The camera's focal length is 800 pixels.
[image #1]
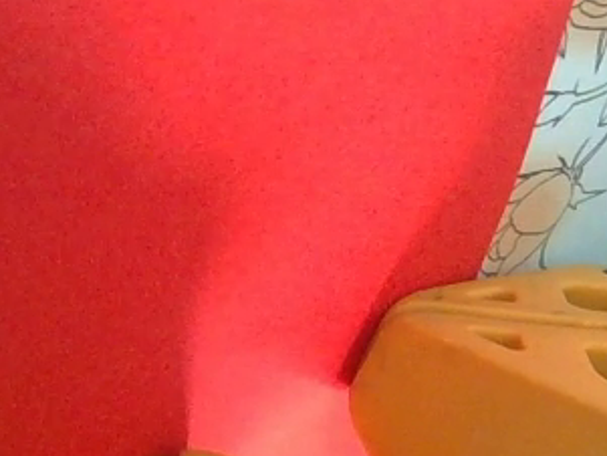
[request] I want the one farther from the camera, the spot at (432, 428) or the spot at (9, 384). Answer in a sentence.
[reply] From the camera's viewpoint, the farther of the spot at (432, 428) and the spot at (9, 384) is the spot at (432, 428).
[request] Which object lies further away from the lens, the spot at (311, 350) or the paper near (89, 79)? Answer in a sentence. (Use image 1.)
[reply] When the spot at (311, 350) and the paper near (89, 79) are compared by camera distance, the farther is the spot at (311, 350).
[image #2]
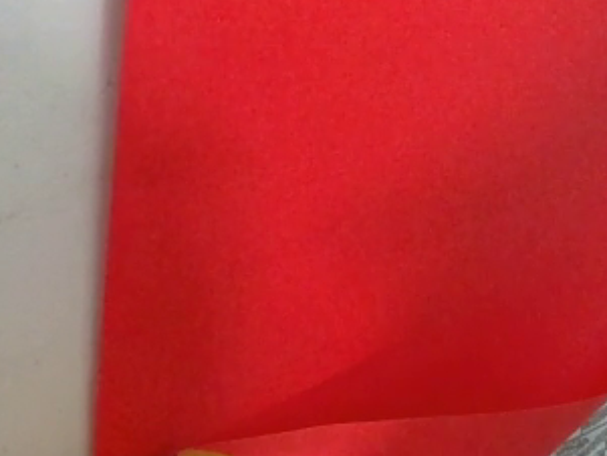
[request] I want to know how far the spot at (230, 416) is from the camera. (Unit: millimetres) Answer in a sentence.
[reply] From where the picture was taken, the spot at (230, 416) is about 97 mm away.
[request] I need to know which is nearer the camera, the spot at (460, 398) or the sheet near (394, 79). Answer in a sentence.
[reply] Measured from the camera, the closer of the spot at (460, 398) and the sheet near (394, 79) is the sheet near (394, 79).
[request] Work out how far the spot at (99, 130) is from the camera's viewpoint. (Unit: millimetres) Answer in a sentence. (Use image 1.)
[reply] Looking through the camera, the spot at (99, 130) is about 63 mm away.
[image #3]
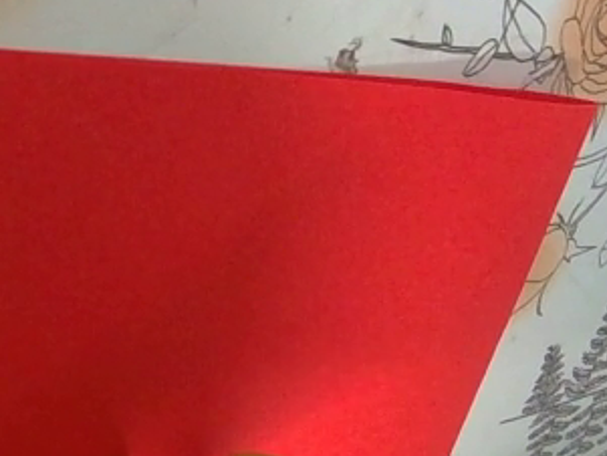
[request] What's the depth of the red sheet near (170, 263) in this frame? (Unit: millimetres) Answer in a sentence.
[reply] Along the camera's viewing axis, the red sheet near (170, 263) is 80 mm out.
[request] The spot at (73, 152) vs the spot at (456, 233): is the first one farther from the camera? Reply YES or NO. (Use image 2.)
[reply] NO
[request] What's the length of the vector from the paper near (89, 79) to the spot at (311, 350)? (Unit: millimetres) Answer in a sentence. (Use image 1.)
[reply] The real-world distance between the paper near (89, 79) and the spot at (311, 350) is approximately 48 mm.
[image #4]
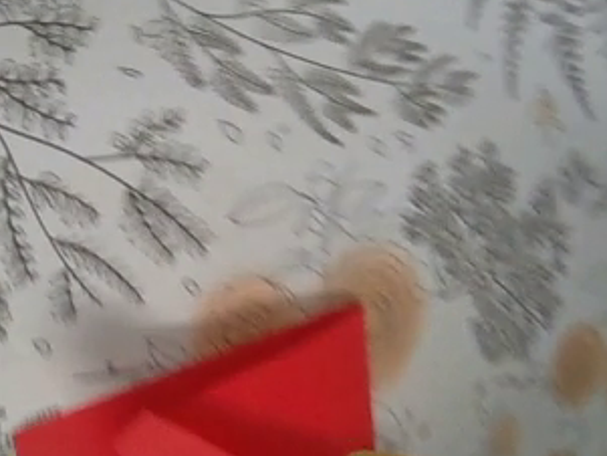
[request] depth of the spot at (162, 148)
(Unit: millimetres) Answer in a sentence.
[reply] The spot at (162, 148) is at a depth of 172 mm.
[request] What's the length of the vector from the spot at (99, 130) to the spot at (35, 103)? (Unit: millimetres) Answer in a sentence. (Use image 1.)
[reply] The real-world distance between the spot at (99, 130) and the spot at (35, 103) is approximately 6 mm.
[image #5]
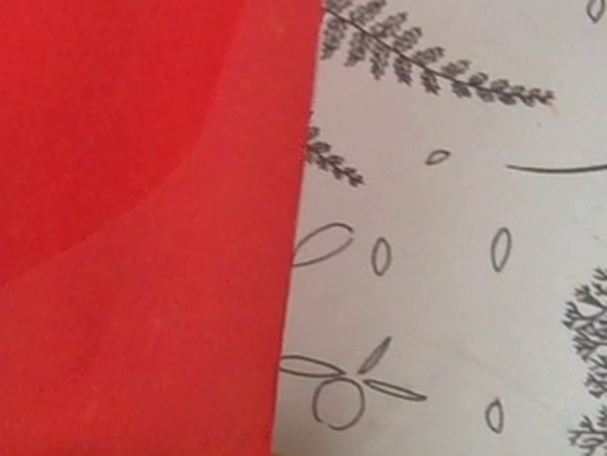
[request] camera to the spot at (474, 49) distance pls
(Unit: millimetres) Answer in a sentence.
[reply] Along the camera's viewing axis, the spot at (474, 49) is 118 mm out.
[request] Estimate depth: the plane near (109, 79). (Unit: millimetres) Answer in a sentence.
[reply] Relative to the camera, the plane near (109, 79) sits at a depth of 108 mm.
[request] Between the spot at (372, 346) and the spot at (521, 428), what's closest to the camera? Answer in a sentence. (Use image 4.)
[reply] Weighing the spot at (372, 346) against the spot at (521, 428) for camera distance, the nearer is the spot at (372, 346).
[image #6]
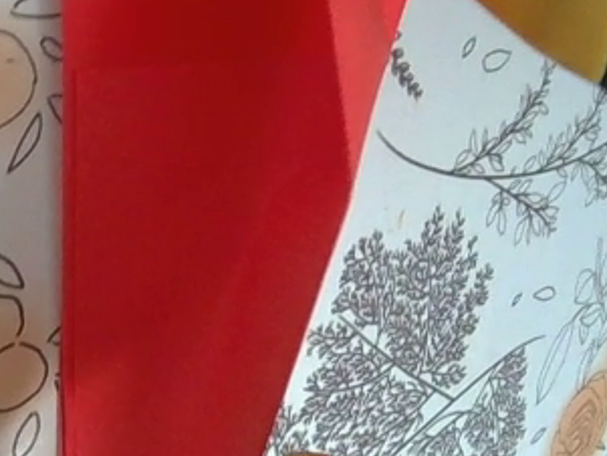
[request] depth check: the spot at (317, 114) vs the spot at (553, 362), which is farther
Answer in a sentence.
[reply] Of the spot at (317, 114) and the spot at (553, 362), the one with the larger depth is the spot at (553, 362).
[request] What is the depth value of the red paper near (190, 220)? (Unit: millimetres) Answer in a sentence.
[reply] The scene depth at the red paper near (190, 220) is 106 mm.
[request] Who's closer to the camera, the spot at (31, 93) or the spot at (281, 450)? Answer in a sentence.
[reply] Looking at the spot at (31, 93) and the spot at (281, 450), the camera sits closer to the spot at (31, 93).
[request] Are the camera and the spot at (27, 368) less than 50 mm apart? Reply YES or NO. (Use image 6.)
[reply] NO
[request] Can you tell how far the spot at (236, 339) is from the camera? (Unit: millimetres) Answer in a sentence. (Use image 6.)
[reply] From where the picture was taken, the spot at (236, 339) is about 118 mm away.
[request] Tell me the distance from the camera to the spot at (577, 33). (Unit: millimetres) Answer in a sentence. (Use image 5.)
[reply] The range from the camera to the spot at (577, 33) is 118 mm.
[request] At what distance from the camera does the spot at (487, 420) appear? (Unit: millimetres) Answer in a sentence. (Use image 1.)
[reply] Looking through the camera, the spot at (487, 420) is about 90 mm away.
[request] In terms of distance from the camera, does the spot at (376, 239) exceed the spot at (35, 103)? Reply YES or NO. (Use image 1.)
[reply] YES
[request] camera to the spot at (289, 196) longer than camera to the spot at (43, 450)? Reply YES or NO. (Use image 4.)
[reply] YES
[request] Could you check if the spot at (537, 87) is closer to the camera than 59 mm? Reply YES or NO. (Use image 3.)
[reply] NO
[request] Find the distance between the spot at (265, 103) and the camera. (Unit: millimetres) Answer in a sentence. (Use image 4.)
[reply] Relative to the camera, the spot at (265, 103) sits at a depth of 189 mm.
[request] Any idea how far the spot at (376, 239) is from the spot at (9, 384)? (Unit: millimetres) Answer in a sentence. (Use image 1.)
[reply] From the spot at (376, 239) to the spot at (9, 384) it is 45 mm.
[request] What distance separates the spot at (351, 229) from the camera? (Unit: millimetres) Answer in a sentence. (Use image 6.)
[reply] The z-distance from the camera to the spot at (351, 229) is 136 mm.
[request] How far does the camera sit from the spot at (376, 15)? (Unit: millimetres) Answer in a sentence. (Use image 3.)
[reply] The spot at (376, 15) is at a depth of 87 mm.
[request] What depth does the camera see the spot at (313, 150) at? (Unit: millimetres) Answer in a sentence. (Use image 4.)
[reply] Relative to the camera, the spot at (313, 150) sits at a depth of 201 mm.
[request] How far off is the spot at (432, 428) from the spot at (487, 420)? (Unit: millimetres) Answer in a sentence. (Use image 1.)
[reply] The distance from the spot at (487, 420) to the spot at (432, 428) is 7 mm.
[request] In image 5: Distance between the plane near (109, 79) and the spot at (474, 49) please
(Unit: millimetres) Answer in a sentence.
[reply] distance from the plane near (109, 79) to the spot at (474, 49) is roughly 52 mm
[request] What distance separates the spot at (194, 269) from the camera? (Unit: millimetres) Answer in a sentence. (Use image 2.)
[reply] The distance between the lens and the spot at (194, 269) is 85 mm.
